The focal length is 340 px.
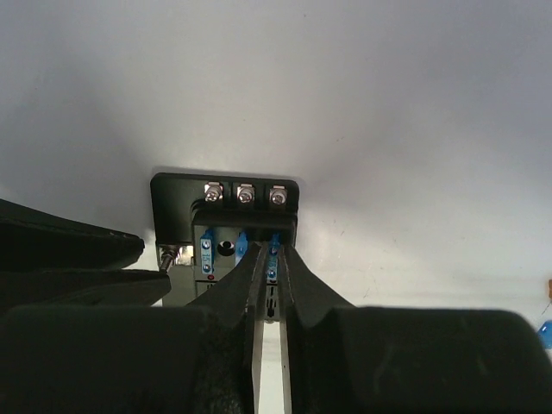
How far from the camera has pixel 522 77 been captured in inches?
5.55

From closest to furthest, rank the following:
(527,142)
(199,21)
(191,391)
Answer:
(191,391) → (199,21) → (527,142)

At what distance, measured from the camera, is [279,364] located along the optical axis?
221 millimetres

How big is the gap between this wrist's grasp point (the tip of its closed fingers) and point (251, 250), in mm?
20

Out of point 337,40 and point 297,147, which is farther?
point 297,147

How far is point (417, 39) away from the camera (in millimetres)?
135

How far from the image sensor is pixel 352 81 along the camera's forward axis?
0.469 ft

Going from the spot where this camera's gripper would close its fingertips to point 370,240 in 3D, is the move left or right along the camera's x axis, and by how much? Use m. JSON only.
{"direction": "right", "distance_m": 0.054}

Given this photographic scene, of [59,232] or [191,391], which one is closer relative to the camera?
[191,391]

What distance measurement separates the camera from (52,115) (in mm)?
151

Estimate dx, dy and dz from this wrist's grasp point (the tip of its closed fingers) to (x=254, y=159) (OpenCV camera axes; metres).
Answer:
(-0.006, -0.041, 0.010)

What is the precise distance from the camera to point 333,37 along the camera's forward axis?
0.135 m

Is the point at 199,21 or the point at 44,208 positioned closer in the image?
the point at 199,21

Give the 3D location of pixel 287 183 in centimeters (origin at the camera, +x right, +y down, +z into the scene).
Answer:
(0.4, -1.2, 16.2)

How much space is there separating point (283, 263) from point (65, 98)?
4.77 inches

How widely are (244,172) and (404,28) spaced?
0.090m

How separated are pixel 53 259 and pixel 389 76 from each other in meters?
0.159

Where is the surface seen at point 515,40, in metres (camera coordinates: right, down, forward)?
(0.095, -0.068, 0.135)

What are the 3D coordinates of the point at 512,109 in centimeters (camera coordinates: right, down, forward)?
(10.3, -4.4, 14.7)

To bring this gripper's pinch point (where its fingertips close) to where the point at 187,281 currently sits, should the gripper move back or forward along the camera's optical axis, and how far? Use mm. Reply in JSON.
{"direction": "forward", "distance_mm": 36}

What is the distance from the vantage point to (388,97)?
0.477ft

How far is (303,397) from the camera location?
6.4cm

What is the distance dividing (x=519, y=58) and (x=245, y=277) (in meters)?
0.142

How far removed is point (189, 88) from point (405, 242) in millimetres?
131

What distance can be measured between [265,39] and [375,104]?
54 millimetres

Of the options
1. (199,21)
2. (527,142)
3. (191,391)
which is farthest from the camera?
(527,142)

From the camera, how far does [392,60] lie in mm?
139
